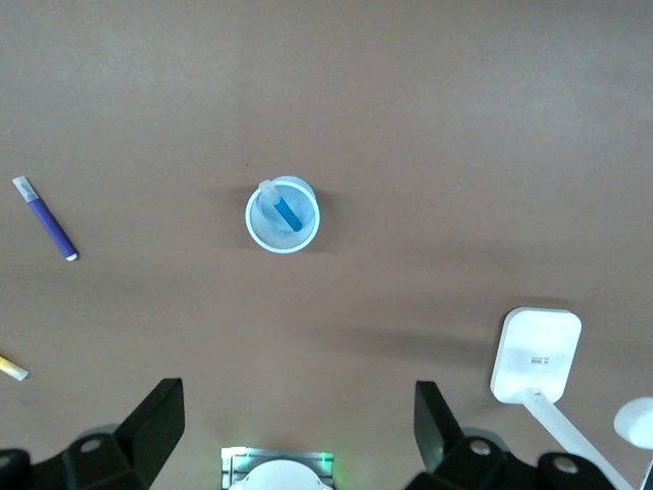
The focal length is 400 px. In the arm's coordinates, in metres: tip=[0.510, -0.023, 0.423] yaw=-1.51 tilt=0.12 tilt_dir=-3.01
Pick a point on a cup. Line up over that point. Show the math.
Cup: at (306, 235)
Going straight down, the gripper lands at: (314, 230)
Gap right in the image ≈ -0.012 m
Gap up in the image ≈ -0.008 m
Image right, in the arm's axes = (cos(yaw), sin(yaw)) = (cos(-1.51), sin(-1.51)) = (0.061, -0.998)
Image up, in the arm's axes = (-sin(yaw), cos(yaw)) = (0.998, 0.061)
Move = gap right × image right + gap up × image up = -0.012 × (0.061, -0.998) + (-0.008) × (0.998, 0.061) = (-0.009, 0.011) m
Goal = tip + move = (0.510, -0.023) + (-0.009, 0.011) = (0.501, -0.012) m
Length of the move = √((-0.009)² + 0.011²) = 0.014 m
Already lined up (within 0.02 m)? 0.014 < 0.02, so yes
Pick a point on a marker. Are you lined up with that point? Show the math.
Marker: at (285, 211)
Going straight down, the gripper lands at: (314, 230)
Gap right in the image ≈ -0.041 m
Gap up in the image ≈ 0.017 m
Image right, in the arm's axes = (cos(yaw), sin(yaw)) = (cos(-1.51), sin(-1.51)) = (0.061, -0.998)
Image up, in the arm's axes = (-sin(yaw), cos(yaw)) = (0.998, 0.061)
Move = gap right × image right + gap up × image up = -0.041 × (0.061, -0.998) + 0.017 × (0.998, 0.061) = (0.014, 0.042) m
Goal = tip + move = (0.510, -0.023) + (0.014, 0.042) = (0.524, 0.019) m
Length of the move = √(0.014² + 0.042²) = 0.044 m
Lined up (within 0.02 m)? 0.044 ≥ 0.02, so no
